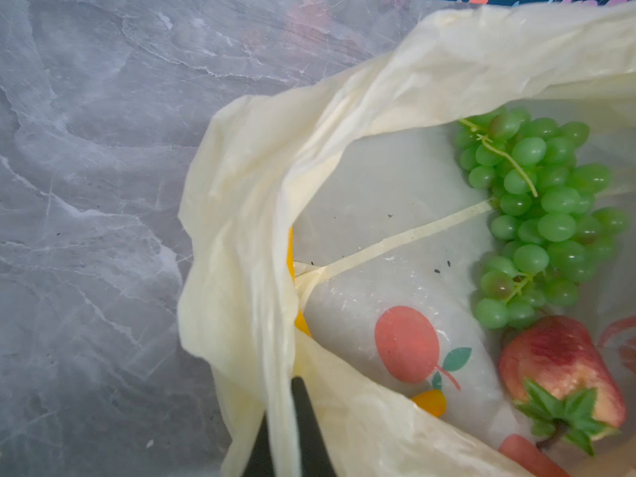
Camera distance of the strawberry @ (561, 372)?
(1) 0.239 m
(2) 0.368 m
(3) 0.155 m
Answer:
3
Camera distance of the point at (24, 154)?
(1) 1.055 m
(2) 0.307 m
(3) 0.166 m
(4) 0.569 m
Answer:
3
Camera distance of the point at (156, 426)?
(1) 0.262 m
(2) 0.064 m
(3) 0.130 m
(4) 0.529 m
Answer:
3
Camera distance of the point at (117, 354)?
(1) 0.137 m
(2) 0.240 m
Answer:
1
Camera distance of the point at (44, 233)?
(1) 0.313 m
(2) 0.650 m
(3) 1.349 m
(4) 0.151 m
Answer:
4
